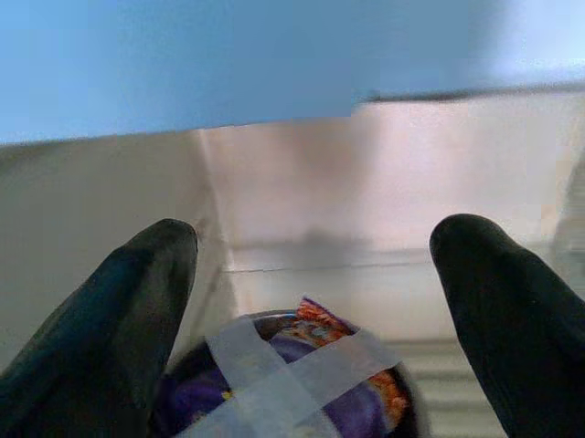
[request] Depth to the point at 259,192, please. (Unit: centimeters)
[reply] around 36.0 cm
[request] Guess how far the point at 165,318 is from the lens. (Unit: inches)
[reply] around 3.1 in
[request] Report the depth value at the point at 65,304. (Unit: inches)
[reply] around 2.5 in
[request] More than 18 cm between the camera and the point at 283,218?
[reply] yep
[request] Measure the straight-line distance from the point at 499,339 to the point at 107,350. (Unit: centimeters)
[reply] around 7.1 cm
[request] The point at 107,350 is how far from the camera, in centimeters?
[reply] around 5.8 cm
